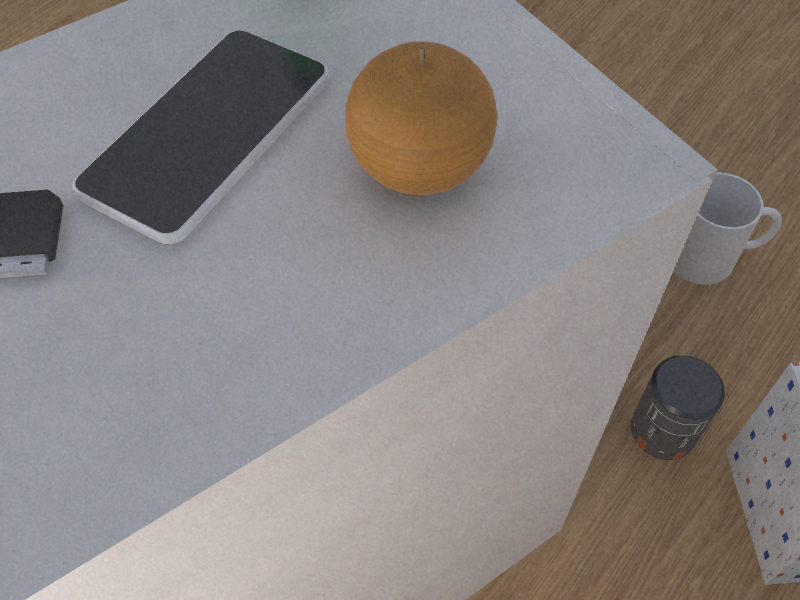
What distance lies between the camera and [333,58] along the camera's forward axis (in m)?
0.522

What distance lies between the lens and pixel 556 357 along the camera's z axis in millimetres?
523

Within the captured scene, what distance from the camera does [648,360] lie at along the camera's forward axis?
1043 mm

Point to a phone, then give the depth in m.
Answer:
(201,136), 0.477 m

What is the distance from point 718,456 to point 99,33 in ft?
2.525

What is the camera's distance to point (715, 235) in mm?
1024

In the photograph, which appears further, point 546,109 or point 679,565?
point 679,565

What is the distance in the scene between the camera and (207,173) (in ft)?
1.515

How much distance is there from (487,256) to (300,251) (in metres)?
0.094

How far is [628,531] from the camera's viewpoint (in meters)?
0.928

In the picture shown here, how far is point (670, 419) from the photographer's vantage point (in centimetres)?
89.8

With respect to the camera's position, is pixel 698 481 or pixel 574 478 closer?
pixel 574 478

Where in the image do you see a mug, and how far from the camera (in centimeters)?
(719, 243), 103.3 centimeters

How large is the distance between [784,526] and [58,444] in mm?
710

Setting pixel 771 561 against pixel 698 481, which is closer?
pixel 771 561

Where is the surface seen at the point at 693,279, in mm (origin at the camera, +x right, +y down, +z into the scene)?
(367, -26, 1099)

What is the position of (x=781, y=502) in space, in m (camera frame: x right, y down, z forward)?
(0.368, 0.195, 0.848)

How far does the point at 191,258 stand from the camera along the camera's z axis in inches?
17.38

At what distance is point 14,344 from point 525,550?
616 mm
